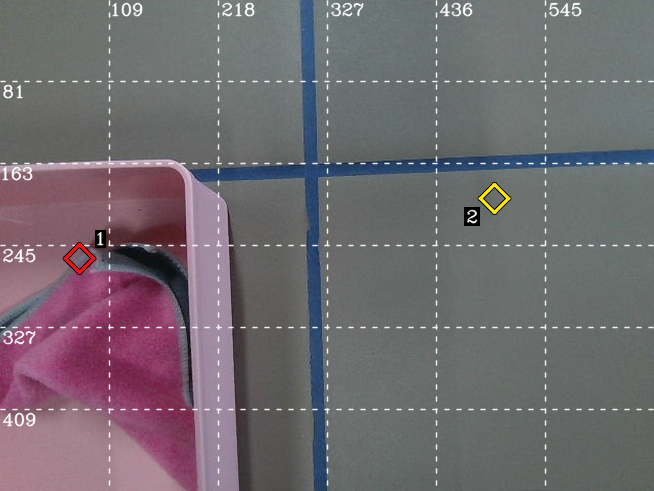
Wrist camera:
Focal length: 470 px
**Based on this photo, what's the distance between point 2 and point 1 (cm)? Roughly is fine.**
32 cm

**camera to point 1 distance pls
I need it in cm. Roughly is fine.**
36 cm

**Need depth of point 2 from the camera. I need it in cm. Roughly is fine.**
35 cm

